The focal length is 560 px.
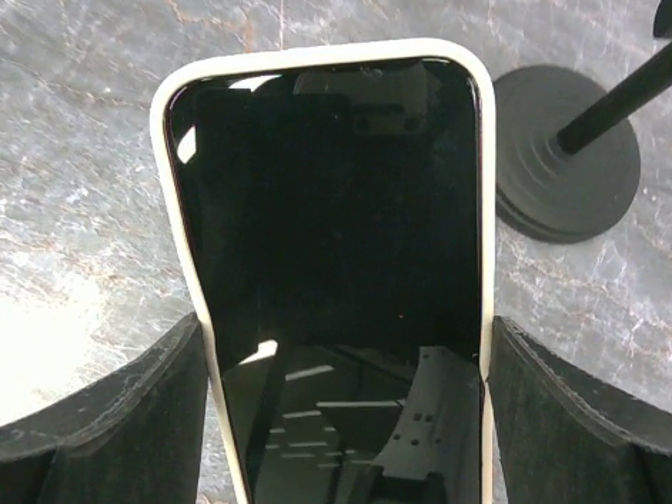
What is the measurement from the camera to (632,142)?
0.334 m

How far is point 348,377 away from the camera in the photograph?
145mm

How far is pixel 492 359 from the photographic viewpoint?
138mm

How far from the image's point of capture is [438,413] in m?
0.149

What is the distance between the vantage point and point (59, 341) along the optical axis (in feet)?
0.864

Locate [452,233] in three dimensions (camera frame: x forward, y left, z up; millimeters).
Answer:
(130, -28, 4)

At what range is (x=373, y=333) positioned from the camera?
0.460ft

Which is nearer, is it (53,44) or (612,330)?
(53,44)

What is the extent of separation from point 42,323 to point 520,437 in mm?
230

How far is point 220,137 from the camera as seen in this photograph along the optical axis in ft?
0.400

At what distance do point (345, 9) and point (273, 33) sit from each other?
49 mm

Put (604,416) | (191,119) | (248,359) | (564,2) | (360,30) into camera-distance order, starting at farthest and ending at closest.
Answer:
(564,2) → (360,30) → (248,359) → (191,119) → (604,416)

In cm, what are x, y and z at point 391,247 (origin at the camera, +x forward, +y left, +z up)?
(13.2, -1.3, 0.1)

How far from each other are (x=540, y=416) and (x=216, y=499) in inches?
7.90

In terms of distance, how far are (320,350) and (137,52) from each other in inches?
9.21

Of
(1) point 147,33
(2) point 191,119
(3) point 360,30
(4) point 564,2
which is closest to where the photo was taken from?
(2) point 191,119

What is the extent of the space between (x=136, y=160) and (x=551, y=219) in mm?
227

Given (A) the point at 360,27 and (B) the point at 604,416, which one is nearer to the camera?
(B) the point at 604,416

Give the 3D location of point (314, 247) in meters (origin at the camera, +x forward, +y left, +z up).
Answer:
(0.132, 0.005, 0.001)

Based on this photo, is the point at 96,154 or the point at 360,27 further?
the point at 360,27

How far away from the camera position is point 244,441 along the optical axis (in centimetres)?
15.1

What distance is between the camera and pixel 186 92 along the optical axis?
0.119m

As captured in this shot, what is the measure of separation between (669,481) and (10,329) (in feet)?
0.900
